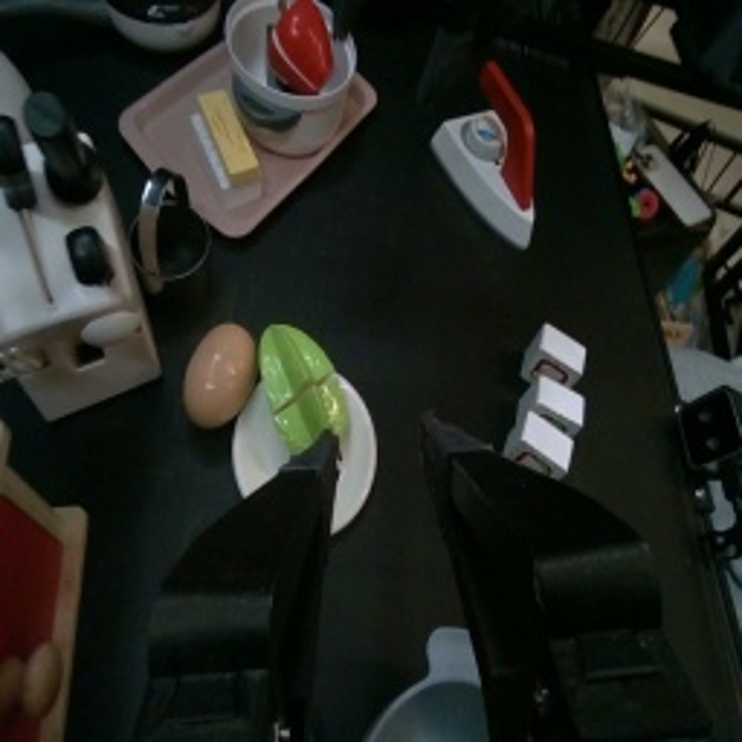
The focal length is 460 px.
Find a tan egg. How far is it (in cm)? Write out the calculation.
Location: (221, 372)
Opposite edges: (186, 376), (256, 376)
Apparent size = 256 − 186 = 70 px
Actual size ≈ 4.5 cm
Distance from the camera = focal length × actual size ÷ apparent size = 460 × 4.5 ÷ 70 = 29.6 cm
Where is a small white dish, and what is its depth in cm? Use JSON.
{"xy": [259, 453], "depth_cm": 31.2}
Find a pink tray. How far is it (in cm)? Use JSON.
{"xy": [157, 128], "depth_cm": 42.4}
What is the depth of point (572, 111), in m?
0.57
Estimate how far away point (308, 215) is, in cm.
41.4
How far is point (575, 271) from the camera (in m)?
0.46
